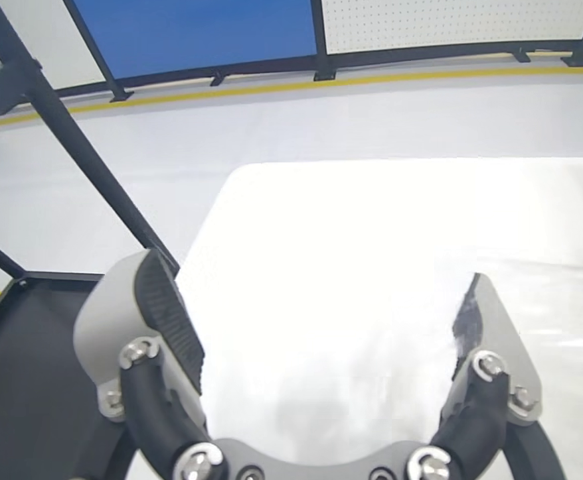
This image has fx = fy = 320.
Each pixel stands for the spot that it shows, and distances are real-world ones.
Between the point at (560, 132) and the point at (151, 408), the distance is 179.9 centimeters.
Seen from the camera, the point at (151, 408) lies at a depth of 6.9 centimeters.
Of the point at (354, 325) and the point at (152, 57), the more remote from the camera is the point at (152, 57).
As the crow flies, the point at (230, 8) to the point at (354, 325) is 217.2 centimeters.
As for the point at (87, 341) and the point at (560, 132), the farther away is the point at (560, 132).
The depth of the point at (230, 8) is 185.2 centimeters.
